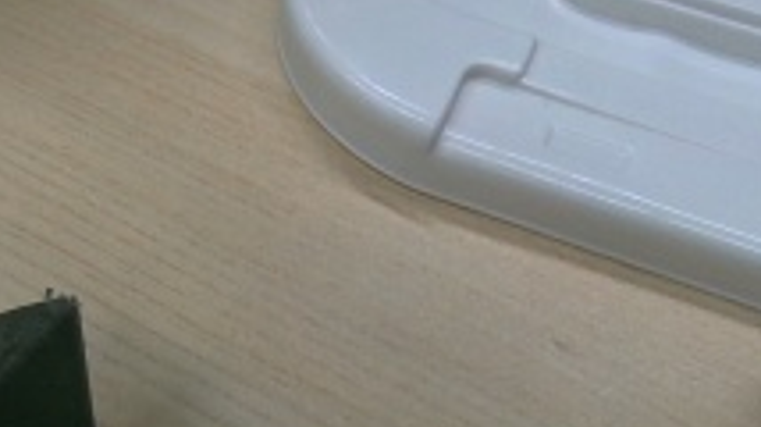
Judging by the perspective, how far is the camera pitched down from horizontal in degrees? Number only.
58
